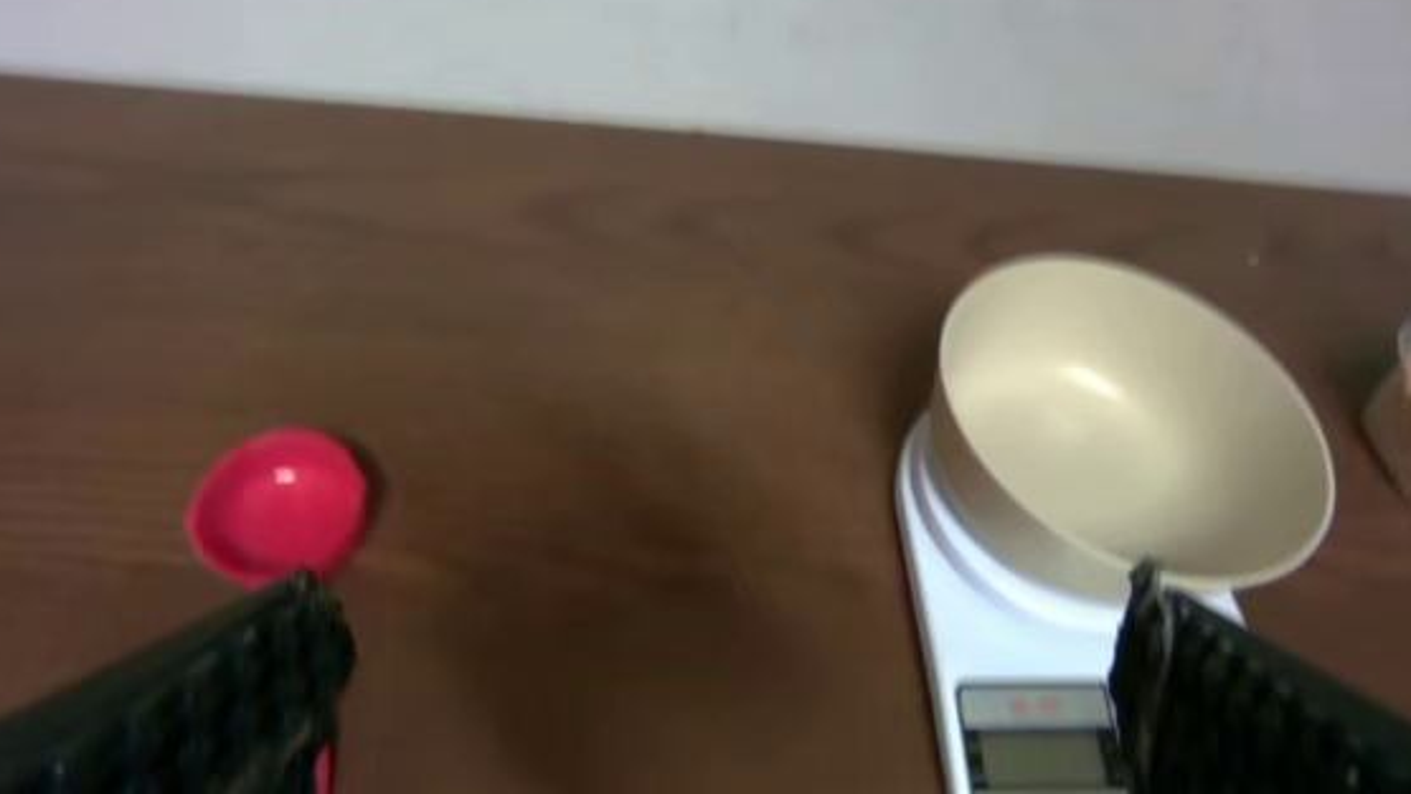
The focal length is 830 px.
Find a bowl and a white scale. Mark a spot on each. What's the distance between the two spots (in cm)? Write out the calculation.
Bowl: at (1128, 442), depth ≈ 40.8 cm
White scale: at (1016, 637), depth ≈ 35.1 cm
Gap across the image ≈ 10.7 cm
Depth gap = 40.8 - 35.1 = 5.7 cm
Total distance = sqrt(gap across the image^2 + depth gap^2) = sqrt(10.7^2 + 5.7^2) = 12.1 cm
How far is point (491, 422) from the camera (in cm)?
41.1
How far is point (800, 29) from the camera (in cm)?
54.1
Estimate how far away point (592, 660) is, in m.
0.34
